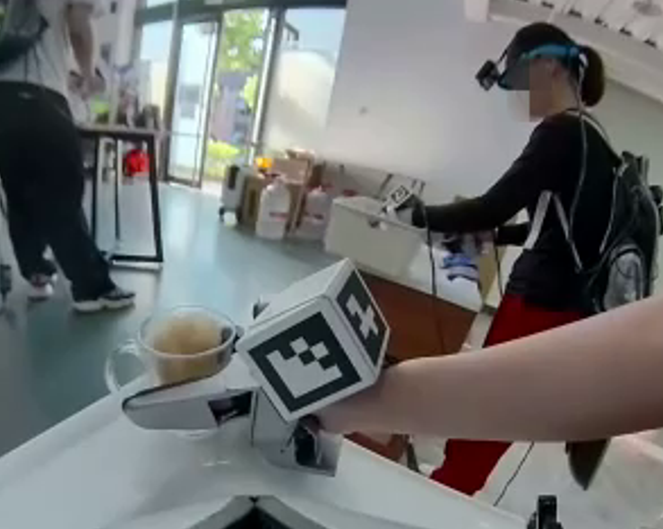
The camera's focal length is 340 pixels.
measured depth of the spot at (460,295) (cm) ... 98.1
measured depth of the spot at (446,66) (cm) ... 319.3
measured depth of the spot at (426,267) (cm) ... 116.6
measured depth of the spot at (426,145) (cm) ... 341.7
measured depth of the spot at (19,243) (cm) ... 102.4
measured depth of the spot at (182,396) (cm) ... 21.2
